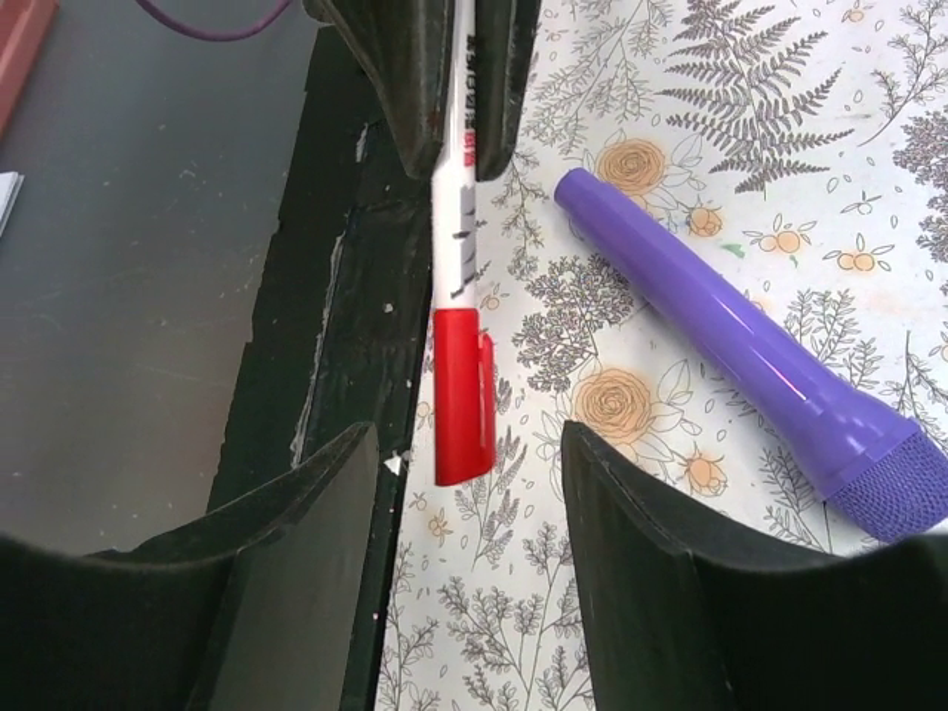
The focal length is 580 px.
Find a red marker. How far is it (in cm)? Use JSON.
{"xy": [465, 443], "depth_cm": 13.1}
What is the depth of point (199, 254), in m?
0.413
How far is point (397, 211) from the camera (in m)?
0.380
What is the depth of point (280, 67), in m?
0.458
